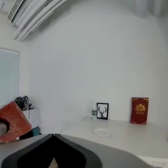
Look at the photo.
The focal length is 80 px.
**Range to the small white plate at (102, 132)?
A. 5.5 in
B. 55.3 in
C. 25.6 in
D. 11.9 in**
C.

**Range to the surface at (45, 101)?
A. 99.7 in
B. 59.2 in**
B.

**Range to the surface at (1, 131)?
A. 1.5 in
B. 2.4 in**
B.

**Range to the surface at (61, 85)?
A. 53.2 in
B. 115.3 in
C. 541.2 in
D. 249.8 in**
A.

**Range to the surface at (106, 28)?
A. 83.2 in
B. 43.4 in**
B.

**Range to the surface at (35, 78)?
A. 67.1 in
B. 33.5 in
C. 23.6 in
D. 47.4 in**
A.

